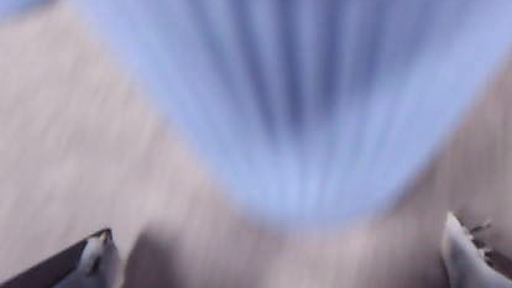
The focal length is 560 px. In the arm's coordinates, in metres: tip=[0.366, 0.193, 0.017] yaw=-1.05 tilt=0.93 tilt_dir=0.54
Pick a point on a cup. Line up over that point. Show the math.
Cup: pixel (302, 92)
Spot straight below the gripper: (286, 246)
Error right in the picture ≈ 0.004 m
Error up in the picture ≈ -0.008 m, ignoring height (the point only appears above the landing spot because of the viewpoint)
Picture right, in the arm's axes = (cos(yaw), sin(yaw)) = (cos(-1.05), sin(-1.05)) = (0.498, -0.867)
Picture up, in the arm's axes = (-sin(yaw), cos(yaw)) = (0.867, 0.498)
Move = error right * picture right + error up * picture up = 0.004 * (0.498, -0.867) + (-0.008) * (0.867, 0.498) = (-0.005, -0.007) m
New position = tip + move = (0.366, 0.193) + (-0.005, -0.007) = (0.361, 0.186) m
Length of the move = sqrt((-0.005)^2 + (-0.007)^2) = 0.009 m
Already lined up (within 0.02 m)? 0.009 < 0.02, so yes
